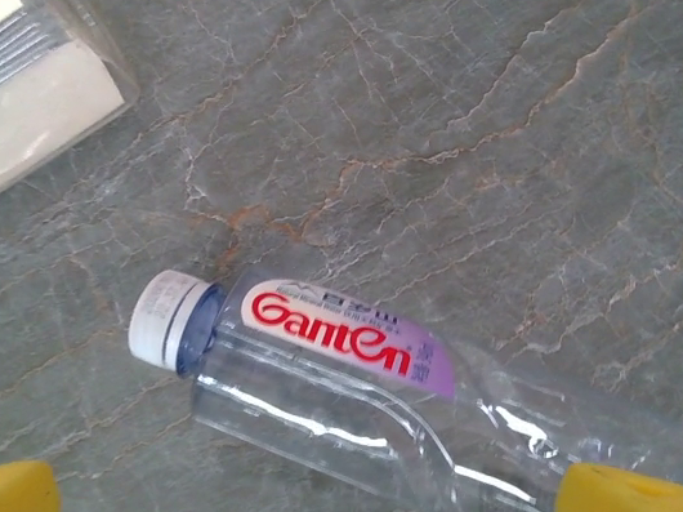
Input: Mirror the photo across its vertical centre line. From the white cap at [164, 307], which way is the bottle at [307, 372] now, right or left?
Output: left
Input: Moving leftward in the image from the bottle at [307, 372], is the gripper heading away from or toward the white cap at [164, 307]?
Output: toward
